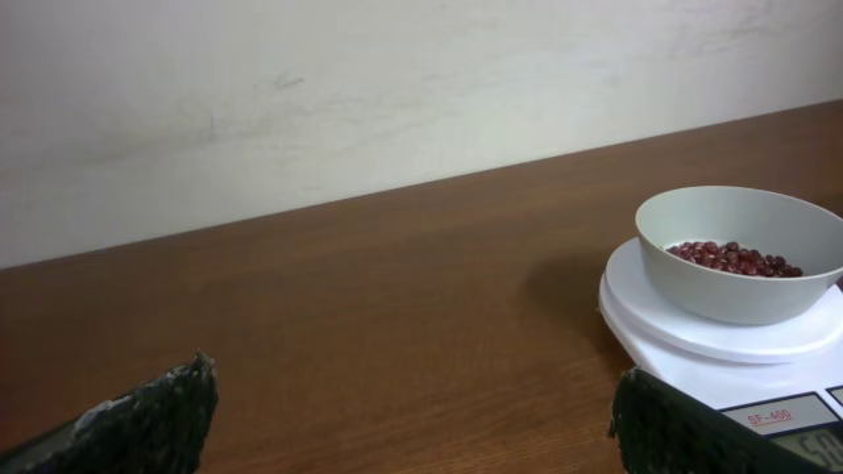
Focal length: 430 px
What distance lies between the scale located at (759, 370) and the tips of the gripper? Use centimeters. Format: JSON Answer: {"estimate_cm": 26.2}
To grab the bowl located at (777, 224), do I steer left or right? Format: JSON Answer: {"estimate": "right"}
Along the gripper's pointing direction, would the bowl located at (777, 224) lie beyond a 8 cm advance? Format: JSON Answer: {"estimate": true}
